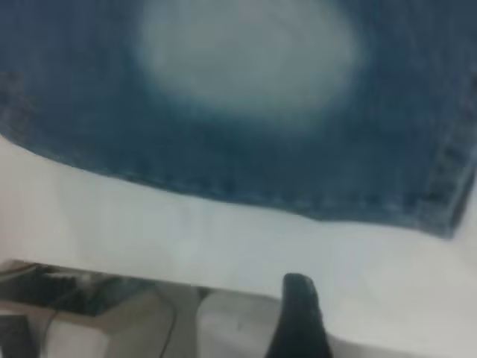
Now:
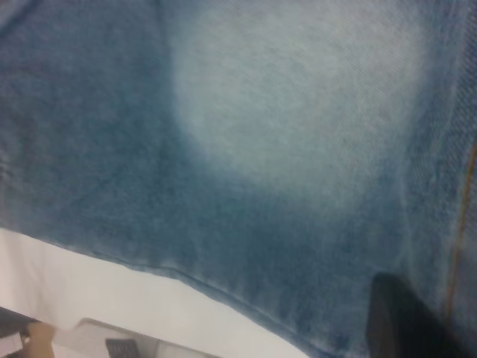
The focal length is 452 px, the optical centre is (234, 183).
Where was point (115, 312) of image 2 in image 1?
[51, 261]
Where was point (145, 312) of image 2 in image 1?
[86, 258]
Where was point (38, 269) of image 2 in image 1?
out of view
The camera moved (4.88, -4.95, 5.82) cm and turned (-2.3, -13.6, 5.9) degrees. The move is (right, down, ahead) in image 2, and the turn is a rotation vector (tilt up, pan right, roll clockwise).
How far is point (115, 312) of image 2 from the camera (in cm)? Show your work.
Match in image 1: (51, 261)
Lens distortion: small
Without the rotation = (51, 261) rotated by (2.3, 13.6, -5.9) degrees = (175, 250)
Disparity in y = 250 - 312 = -62 px
Pixels from centre = 250 - 183 = 67 px
Depth = (focal length · move down - pixels from centre · move ahead) / disparity = (452 · (-4.95) - 67 · 5.82) / (-62) = (-2237.4 - 389.94) / (-62) = -2627.34 / (-62) = 42.4 cm
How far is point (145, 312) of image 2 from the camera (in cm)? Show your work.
Match in image 1: (86, 258)
Lens distortion: small
Without the rotation = (86, 258) rotated by (2.3, 13.6, -5.9) degrees = (206, 245)
Disparity in y = 245 - 312 = -67 px
Pixels from centre = 245 - 183 = 62 px
Depth = (focal length · move down - pixels from centre · move ahead) / disparity = (452 · (-4.95) - 62 · 5.82) / (-67) = (-2237.4 - 360.84) / (-67) = -2598.24 / (-67) = 38.8 cm
